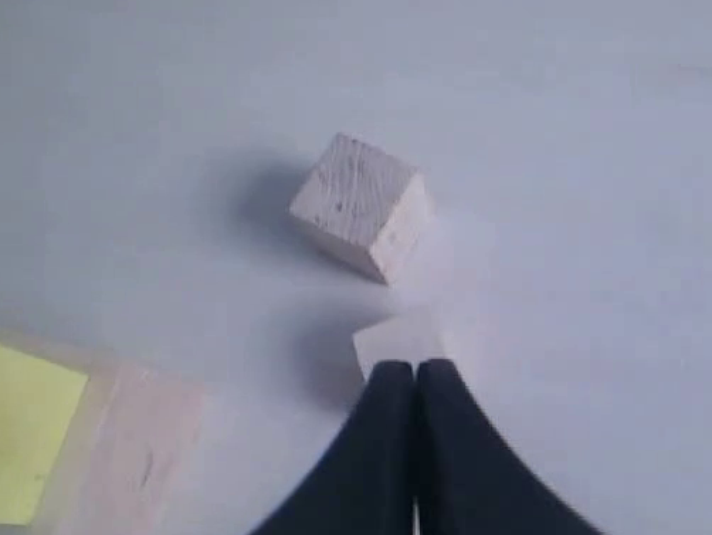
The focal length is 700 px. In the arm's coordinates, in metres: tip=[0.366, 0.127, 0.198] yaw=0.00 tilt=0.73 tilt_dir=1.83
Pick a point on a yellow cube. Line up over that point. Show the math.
Yellow cube: at (16, 398)
Where the gripper would land: (506, 450)
Gap right in the picture ≈ -0.174 m
Gap up in the picture ≈ 0.015 m
Picture right, in the arm's axes = (cos(yaw), sin(yaw)) = (cos(0.00), sin(0.00)) = (1.000, 0.000)
Picture up, in the arm's axes = (-sin(yaw), cos(yaw)) = (0.000, 1.000)
Move = gap right · picture right + gap up · picture up = -0.174 · (1.000, 0.000) + 0.015 · (0.000, 1.000) = (-0.174, 0.015) m
New position = tip + move = (0.366, 0.127) + (-0.174, 0.015) = (0.192, 0.142) m
Distance to move = √((-0.174)² + 0.015²) = 0.175 m
Lined up already (within 0.02 m)? 0.175 ≥ 0.02, so no
